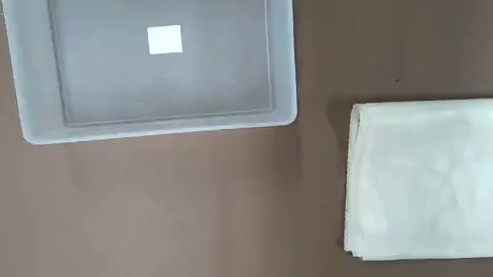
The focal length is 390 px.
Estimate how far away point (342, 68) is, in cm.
54.7
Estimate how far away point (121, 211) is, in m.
0.573
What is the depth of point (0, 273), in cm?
58.4
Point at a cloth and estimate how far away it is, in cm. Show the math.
Position in the image: (446, 177)
Endpoints: (442, 101), (446, 257)
Size in the image = sqrt((446 - 442)^2 + (257 - 101)^2) = 156 px
Real size ≈ 23.2 cm
Distance from the camera = focal length * real size / size in the image = 390 * 23.2 / 156 = 58.0 cm
